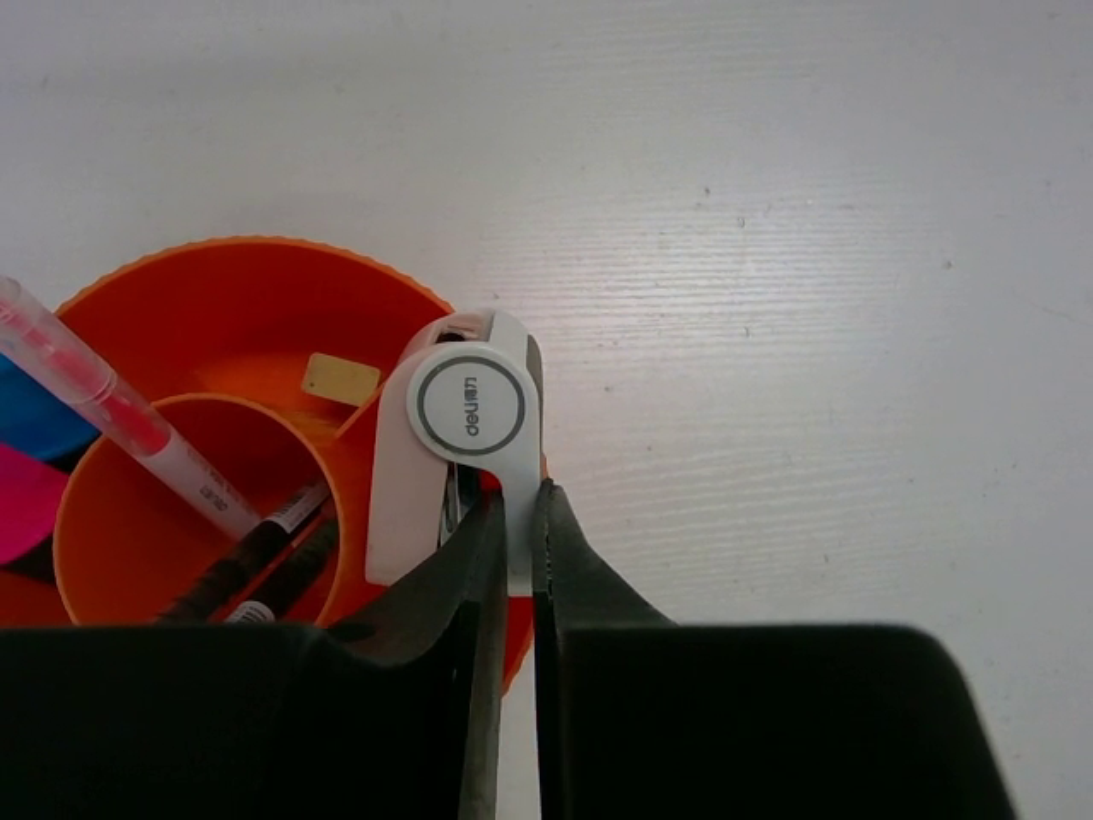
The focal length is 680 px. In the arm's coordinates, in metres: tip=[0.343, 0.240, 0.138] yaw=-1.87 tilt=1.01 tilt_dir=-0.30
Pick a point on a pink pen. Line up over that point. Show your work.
Pink pen: pixel (36, 340)
Where the gripper would land: (536, 503)
Gap right in the image ≈ -0.079 m
Gap up in the image ≈ 0.027 m
Image right, in the arm's axes = (cos(yaw), sin(yaw)) = (cos(-1.87), sin(-1.87)) = (-0.295, -0.956)
Image up, in the arm's axes = (-sin(yaw), cos(yaw)) = (0.956, -0.295)
Move = gap right × image right + gap up × image up = -0.079 × (-0.295, -0.956) + 0.027 × (0.956, -0.295) = (0.049, 0.068) m
New position = tip + move = (0.343, 0.240) + (0.049, 0.068) = (0.392, 0.308) m
Distance to move = √(0.049² + 0.068²) = 0.084 m
Lined up already (within 0.02 m)? 0.084 ≥ 0.02, so no
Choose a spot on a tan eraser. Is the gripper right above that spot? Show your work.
Tan eraser: pixel (339, 380)
Where the gripper would land: (536, 503)
Gap right in the image ≈ -0.057 m
Gap up in the image ≈ 0.037 m
Image right, in the arm's axes = (cos(yaw), sin(yaw)) = (cos(-1.87), sin(-1.87)) = (-0.295, -0.956)
Image up, in the arm's axes = (-sin(yaw), cos(yaw)) = (0.956, -0.295)
Move = gap right × image right + gap up × image up = -0.057 × (-0.295, -0.956) + 0.037 × (0.956, -0.295) = (0.052, 0.044) m
New position = tip + move = (0.343, 0.240) + (0.052, 0.044) = (0.395, 0.284) m
Distance to move = √(0.052² + 0.044²) = 0.068 m
Lined up (within 0.02 m)? 0.068 ≥ 0.02, so no
